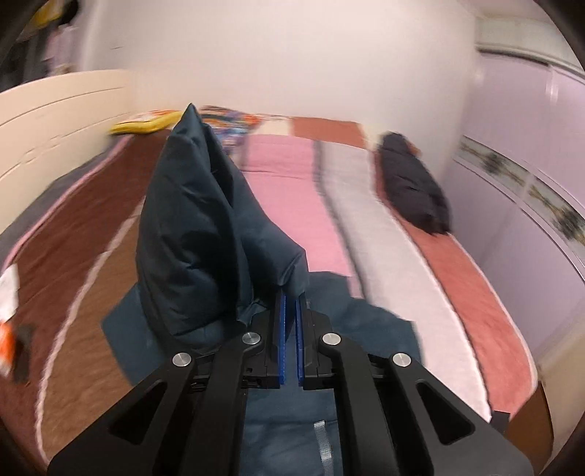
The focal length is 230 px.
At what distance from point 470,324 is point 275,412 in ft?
1.99

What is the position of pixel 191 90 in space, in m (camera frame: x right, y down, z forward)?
(-0.577, -0.888, 1.061)

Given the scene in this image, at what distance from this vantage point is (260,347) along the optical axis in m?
0.07

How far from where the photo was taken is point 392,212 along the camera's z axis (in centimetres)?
94.9

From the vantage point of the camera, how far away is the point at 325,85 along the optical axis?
3.710ft

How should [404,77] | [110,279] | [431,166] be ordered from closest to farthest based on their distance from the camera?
[110,279] → [404,77] → [431,166]

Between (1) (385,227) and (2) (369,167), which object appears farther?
(2) (369,167)

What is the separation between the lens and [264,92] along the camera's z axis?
3.726 ft

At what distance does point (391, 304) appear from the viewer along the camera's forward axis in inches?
20.04

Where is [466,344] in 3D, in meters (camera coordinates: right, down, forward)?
(0.486, 0.286, 0.424)

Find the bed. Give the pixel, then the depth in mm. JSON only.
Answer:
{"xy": [421, 264], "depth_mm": 676}

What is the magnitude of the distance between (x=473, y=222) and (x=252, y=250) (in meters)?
1.70

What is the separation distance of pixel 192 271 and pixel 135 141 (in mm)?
1174

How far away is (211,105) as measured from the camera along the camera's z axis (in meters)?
1.14

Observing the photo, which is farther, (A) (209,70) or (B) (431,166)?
(B) (431,166)

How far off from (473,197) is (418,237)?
919 millimetres

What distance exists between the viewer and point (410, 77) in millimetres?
1060

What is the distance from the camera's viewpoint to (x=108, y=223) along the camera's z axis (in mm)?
529
